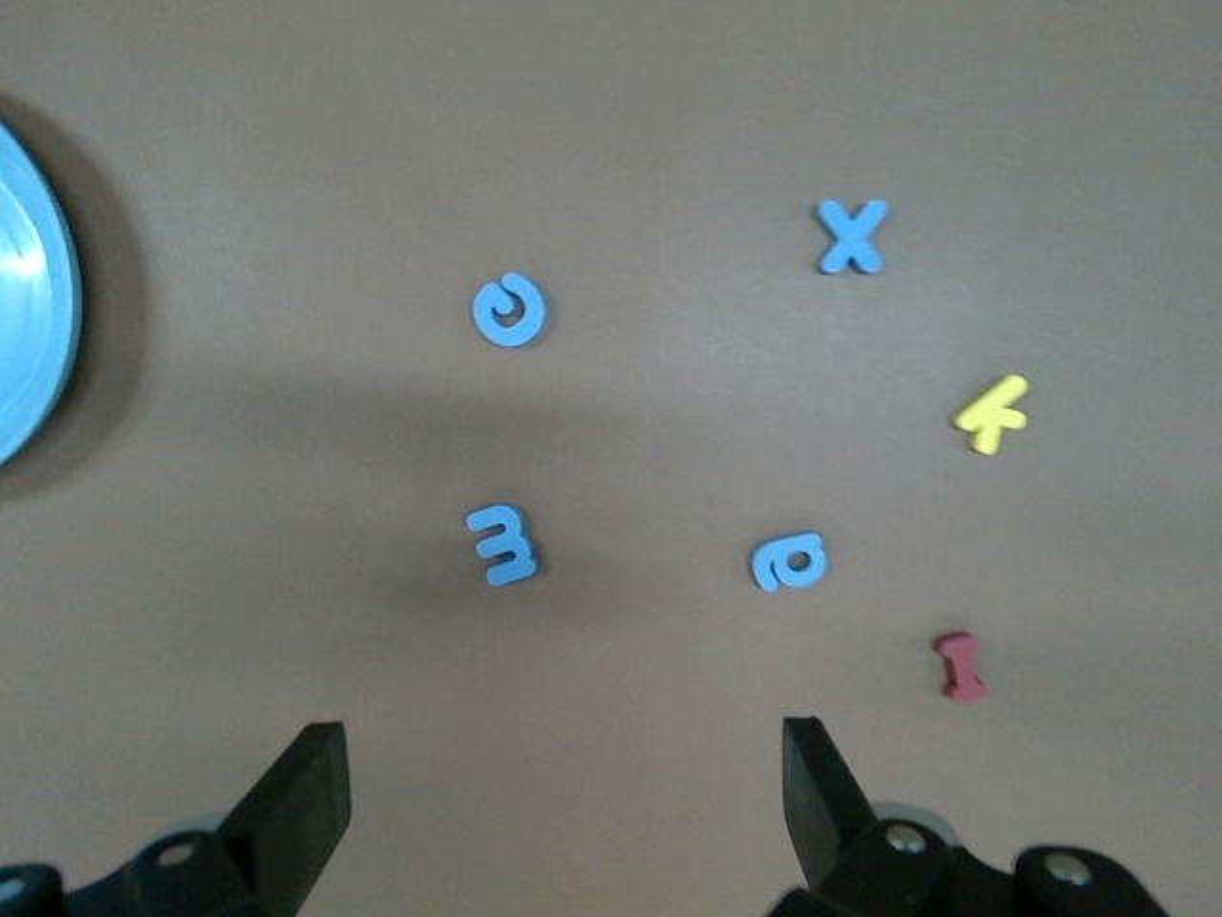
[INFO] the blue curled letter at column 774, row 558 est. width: 0.034 meters
